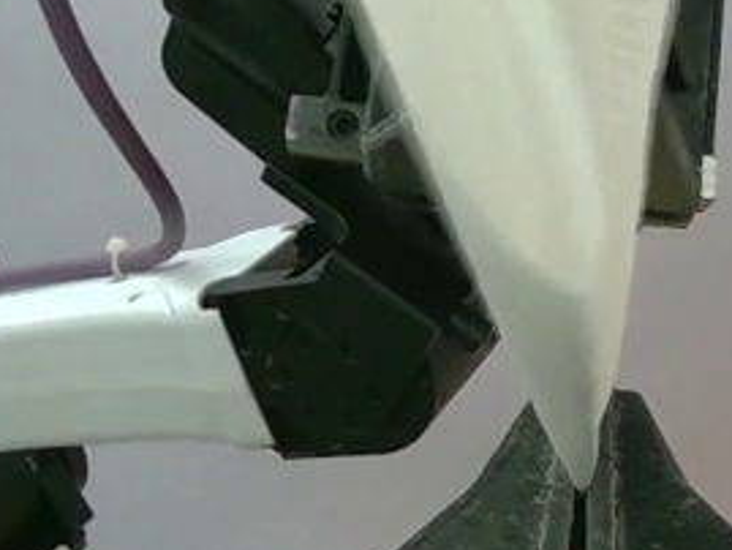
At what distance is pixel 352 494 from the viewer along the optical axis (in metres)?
0.853

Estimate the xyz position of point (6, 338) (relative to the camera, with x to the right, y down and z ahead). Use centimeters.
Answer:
(-11.4, 2.1, 40.9)

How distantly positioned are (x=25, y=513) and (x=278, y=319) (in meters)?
0.216

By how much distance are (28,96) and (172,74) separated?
44.2cm

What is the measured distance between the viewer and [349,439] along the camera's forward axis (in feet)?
1.143

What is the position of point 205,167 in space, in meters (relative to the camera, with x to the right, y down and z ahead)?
(-0.095, -0.066, 0.752)

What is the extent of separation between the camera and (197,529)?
0.878 m

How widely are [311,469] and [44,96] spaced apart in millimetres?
305

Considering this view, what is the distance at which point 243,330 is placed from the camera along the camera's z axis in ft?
1.153

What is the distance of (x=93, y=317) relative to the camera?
0.388 meters

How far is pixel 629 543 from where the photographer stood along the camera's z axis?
0.295 ft

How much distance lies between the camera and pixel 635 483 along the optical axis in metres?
0.103

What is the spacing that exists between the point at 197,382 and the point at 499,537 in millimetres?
286

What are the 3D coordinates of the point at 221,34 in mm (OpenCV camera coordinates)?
(-36, -63, 319)

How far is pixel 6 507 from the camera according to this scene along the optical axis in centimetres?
50.1

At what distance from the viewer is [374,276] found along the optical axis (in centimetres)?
32.8
